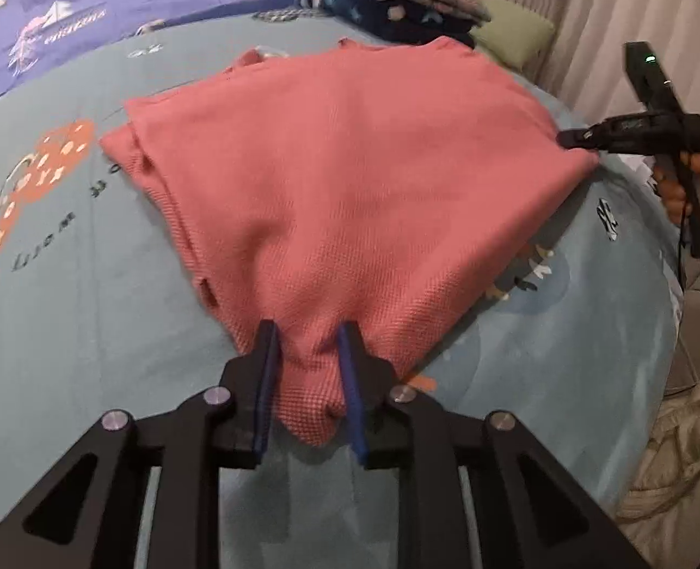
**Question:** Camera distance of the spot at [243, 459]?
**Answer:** The spot at [243, 459] sits about 67 mm away.

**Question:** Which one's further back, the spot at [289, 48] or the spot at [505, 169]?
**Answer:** Farther: the spot at [289, 48]

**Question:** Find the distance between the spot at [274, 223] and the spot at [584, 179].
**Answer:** Around 277 mm, point to point.

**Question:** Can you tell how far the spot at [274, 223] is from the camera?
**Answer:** The depth is 137 mm.

